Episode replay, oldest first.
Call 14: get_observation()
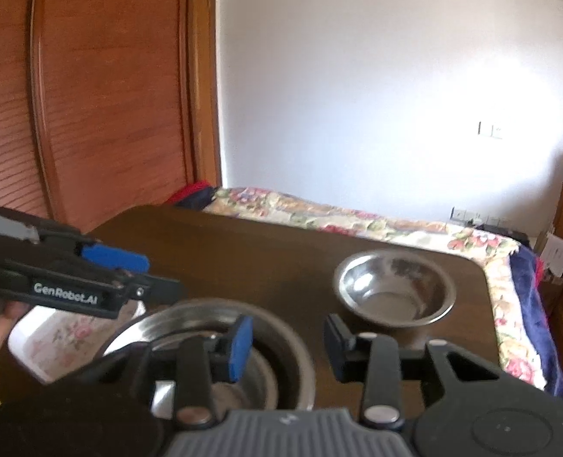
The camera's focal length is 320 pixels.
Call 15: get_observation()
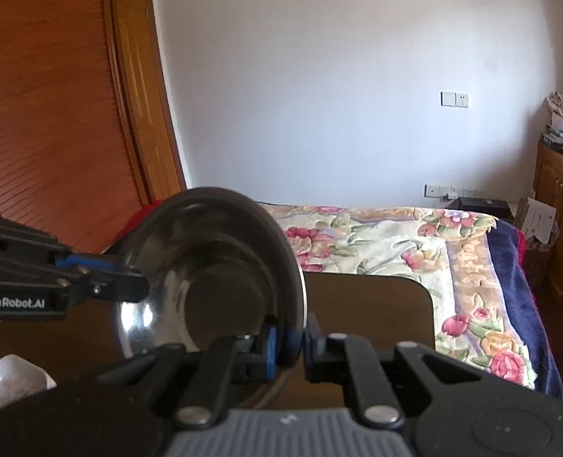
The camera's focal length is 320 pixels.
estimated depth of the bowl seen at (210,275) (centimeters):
17.6
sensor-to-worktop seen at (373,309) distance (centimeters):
33.0
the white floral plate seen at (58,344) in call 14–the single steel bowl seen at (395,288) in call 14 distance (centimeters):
38.6
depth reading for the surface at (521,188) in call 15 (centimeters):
160.1
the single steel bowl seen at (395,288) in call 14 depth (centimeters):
34.4
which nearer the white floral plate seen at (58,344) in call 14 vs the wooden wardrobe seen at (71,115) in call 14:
white floral plate
